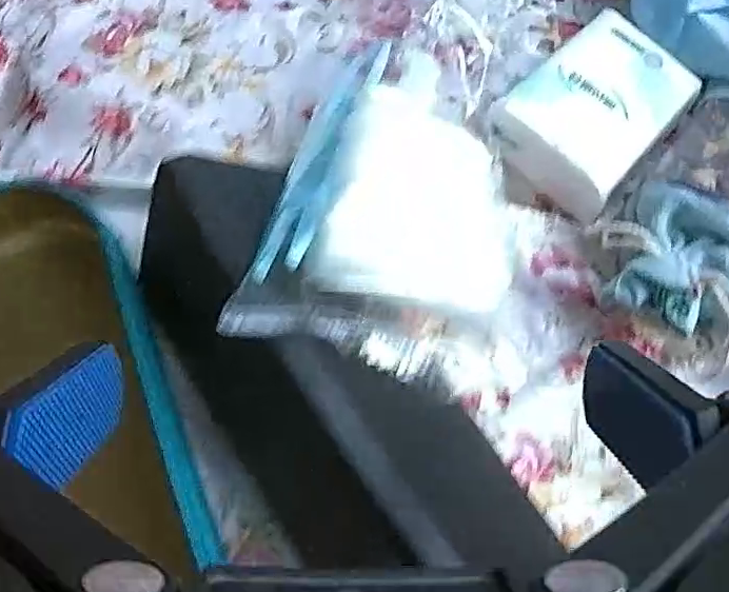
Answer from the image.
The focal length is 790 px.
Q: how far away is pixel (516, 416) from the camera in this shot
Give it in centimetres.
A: 25.5 cm
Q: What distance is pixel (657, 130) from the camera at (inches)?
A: 10.7 in
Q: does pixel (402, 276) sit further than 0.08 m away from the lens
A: yes
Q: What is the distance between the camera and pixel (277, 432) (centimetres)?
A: 20.9 cm
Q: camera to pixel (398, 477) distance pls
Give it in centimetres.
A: 18.5 cm
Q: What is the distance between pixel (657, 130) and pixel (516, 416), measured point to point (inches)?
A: 4.6 in
